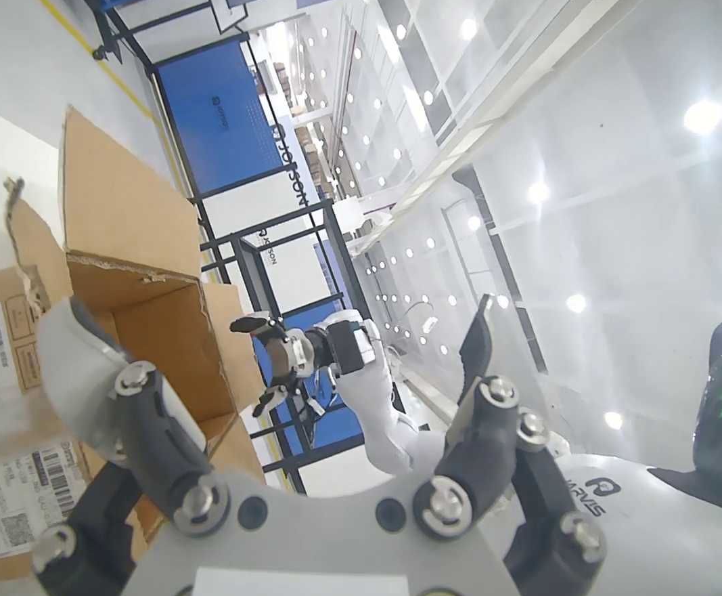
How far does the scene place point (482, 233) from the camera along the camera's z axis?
17.218ft

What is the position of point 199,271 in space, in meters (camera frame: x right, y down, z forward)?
(-0.268, -0.043, 0.511)

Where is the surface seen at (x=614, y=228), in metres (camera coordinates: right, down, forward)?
(2.755, -0.755, 3.680)

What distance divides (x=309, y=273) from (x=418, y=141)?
3.203 m

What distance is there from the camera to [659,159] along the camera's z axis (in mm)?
3134

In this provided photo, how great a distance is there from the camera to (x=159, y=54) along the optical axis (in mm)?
2863

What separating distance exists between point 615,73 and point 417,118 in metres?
2.402

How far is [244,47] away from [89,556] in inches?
169.71

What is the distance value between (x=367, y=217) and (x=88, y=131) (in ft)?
20.804

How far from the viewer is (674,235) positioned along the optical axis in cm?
321.4

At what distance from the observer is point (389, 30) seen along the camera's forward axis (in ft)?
14.217

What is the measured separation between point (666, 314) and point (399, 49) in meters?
4.603

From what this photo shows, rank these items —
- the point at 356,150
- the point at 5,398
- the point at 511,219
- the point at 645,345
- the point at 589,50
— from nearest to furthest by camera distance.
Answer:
the point at 5,398, the point at 589,50, the point at 645,345, the point at 511,219, the point at 356,150

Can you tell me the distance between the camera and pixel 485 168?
191.75 inches

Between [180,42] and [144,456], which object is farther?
[180,42]

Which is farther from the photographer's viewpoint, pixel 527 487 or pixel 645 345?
pixel 645 345

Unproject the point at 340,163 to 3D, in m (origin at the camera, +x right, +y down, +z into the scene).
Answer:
(-0.395, -2.577, 6.100)

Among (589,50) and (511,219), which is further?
(511,219)

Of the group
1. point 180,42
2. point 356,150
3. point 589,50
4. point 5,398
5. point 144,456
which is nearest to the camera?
point 144,456

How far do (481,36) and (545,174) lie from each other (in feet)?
6.197

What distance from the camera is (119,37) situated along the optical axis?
222.9 cm

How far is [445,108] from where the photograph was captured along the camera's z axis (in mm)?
4681

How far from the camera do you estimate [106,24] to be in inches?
77.09
